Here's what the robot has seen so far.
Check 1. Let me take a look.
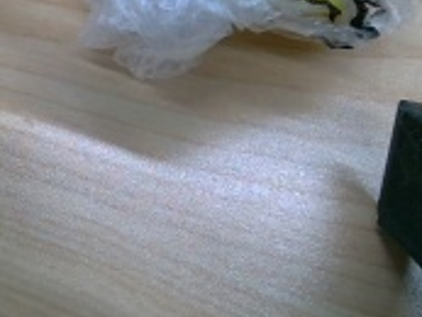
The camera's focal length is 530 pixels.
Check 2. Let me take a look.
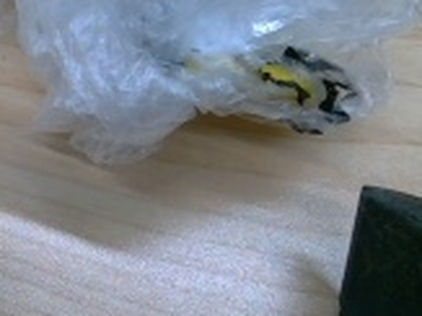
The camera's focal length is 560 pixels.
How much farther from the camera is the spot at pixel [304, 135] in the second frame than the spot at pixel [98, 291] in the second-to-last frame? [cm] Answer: 3.1
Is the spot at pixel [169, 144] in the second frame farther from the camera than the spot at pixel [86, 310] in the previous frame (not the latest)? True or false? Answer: True.
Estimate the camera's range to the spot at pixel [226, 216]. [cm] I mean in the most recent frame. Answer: 11.2
